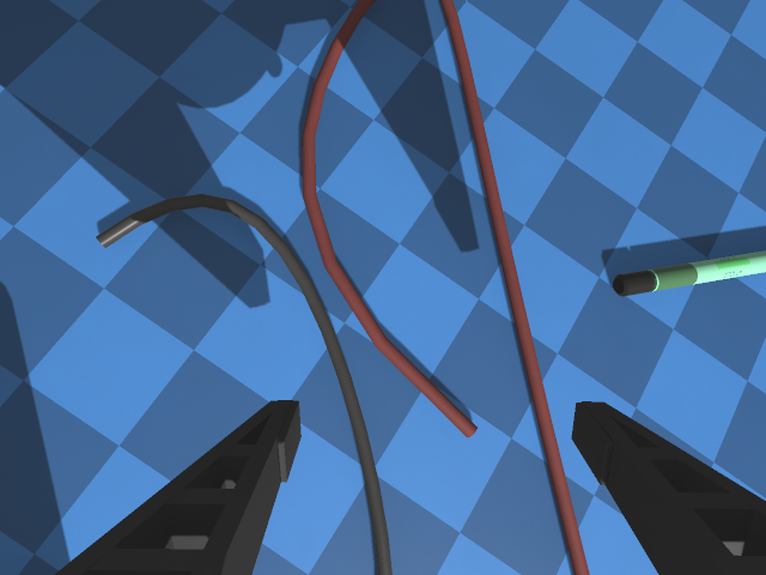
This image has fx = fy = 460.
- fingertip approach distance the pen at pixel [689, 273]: 5.4cm
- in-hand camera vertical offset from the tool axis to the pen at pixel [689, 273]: up: 2.1cm
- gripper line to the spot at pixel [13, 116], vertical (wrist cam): up: 6.9cm
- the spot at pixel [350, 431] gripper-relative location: left: 2.2cm, down: 1.7cm, forward: 2.1cm
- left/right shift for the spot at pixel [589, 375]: right: 5.3cm
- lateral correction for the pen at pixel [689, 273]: right
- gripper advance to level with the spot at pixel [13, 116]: 4.8cm
